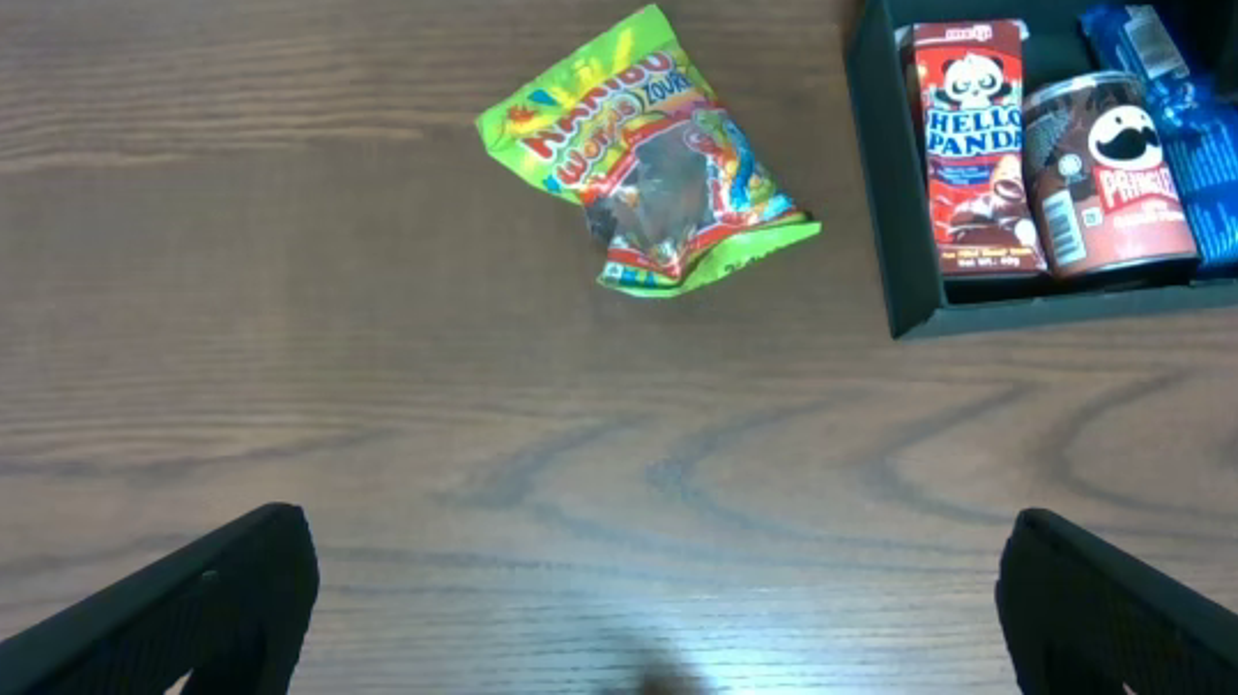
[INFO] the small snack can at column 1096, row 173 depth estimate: 37.2 cm
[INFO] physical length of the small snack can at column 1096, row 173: 10.8 cm
